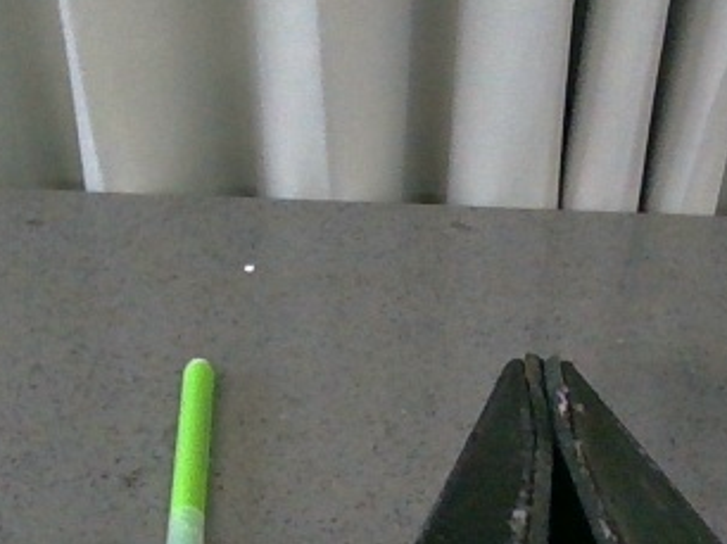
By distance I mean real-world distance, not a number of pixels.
Let me check the distance from the spot at pixel (471, 348) to the spot at pixel (355, 160). Round it. Answer: around 18 centimeters
Let me check the distance from the spot at pixel (134, 3) to the spot at pixel (188, 191). Round it. Answer: around 15 centimeters
Let me check the distance from the spot at pixel (350, 217) to the spot at pixel (176, 317). Round it. Answer: around 15 centimeters
ok so the spot at pixel (552, 395) and the spot at pixel (471, 348), which one is further away from the camera in this shot Answer: the spot at pixel (471, 348)
